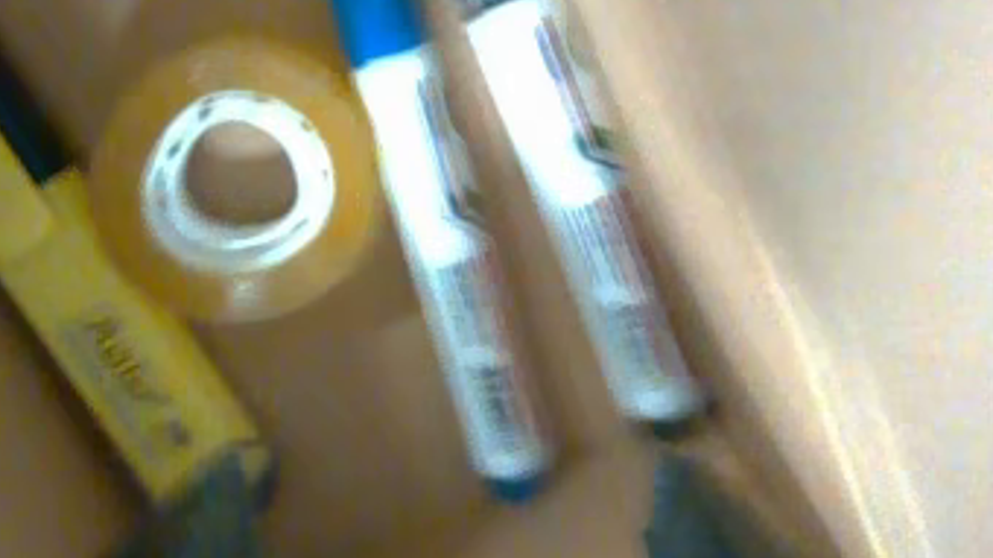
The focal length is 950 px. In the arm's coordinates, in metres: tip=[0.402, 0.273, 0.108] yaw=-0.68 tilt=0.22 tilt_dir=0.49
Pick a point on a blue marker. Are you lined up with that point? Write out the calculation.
Blue marker: pixel (407, 200)
Where the gripper would land: (418, 216)
Offset right in the picture ≈ -0.003 m
Offset up in the picture ≈ 0.003 m
Picture right, in the arm's axes = (cos(yaw), sin(yaw)) = (cos(-0.68), sin(-0.68)) = (0.778, -0.629)
Picture up, in the arm's axes = (-sin(yaw), cos(yaw)) = (0.629, 0.778)
Move = offset right × picture right + offset up × picture up = -0.003 × (0.778, -0.629) + 0.003 × (0.629, 0.778) = (0.000, 0.004) m
Target = tip + move = (0.402, 0.273) + (0.000, 0.004) = (0.402, 0.277) m
Distance to move = √(0.000² + 0.004²) = 0.004 m
Lined up (within 0.02 m)? 0.004 < 0.02, so yes
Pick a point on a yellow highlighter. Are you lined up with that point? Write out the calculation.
Yellow highlighter: pixel (59, 287)
Where the gripper would land: (418, 216)
Offset right in the picture ≈ -0.071 m
Offset up in the picture ≈ -0.014 m
Picture right, in the arm's axes = (cos(yaw), sin(yaw)) = (cos(-0.68), sin(-0.68)) = (0.778, -0.629)
Picture up, in the arm's axes = (-sin(yaw), cos(yaw)) = (0.629, 0.778)
Move = offset right × picture right + offset up × picture up = -0.071 × (0.778, -0.629) + (-0.014) × (0.629, 0.778) = (-0.064, 0.034) m
Target = tip + move = (0.402, 0.273) + (-0.064, 0.034) = (0.338, 0.307) m
Distance to move = √((-0.064)² + 0.034²) = 0.072 m
Lined up (within 0.02 m)? 0.072 ≥ 0.02, so no
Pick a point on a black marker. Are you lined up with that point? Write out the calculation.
Black marker: pixel (538, 141)
Where the gripper would land: (418, 216)
Offset right in the picture ≈ 0.025 m
Offset up in the picture ≈ 0.012 m
Picture right, in the arm's axes = (cos(yaw), sin(yaw)) = (cos(-0.68), sin(-0.68)) = (0.778, -0.629)
Picture up, in the arm's axes = (-sin(yaw), cos(yaw)) = (0.629, 0.778)
Move = offset right × picture right + offset up × picture up = 0.025 × (0.778, -0.629) + 0.012 × (0.629, 0.778) = (0.027, -0.006) m
Target = tip + move = (0.402, 0.273) + (0.027, -0.006) = (0.429, 0.267) m
Distance to move = √(0.027² + (-0.006)²) = 0.028 m
Lined up (within 0.02 m)? 0.028 ≥ 0.02, so no
